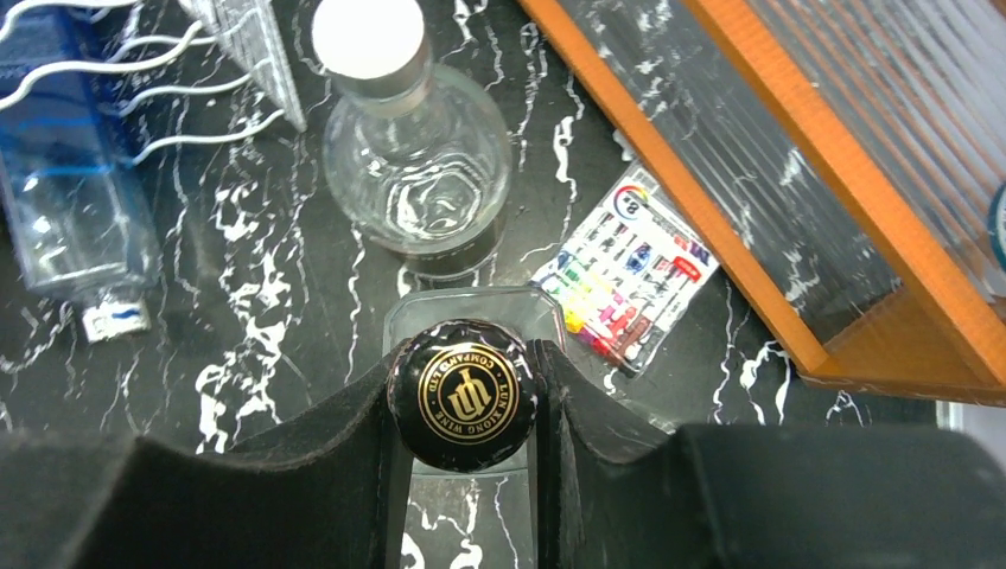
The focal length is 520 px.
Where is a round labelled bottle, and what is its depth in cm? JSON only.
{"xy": [416, 159], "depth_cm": 21.5}
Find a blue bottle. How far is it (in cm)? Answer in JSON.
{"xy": [71, 192], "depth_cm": 31.2}
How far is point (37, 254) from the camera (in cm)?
30.0
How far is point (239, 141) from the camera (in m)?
0.387
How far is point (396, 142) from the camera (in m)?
0.200
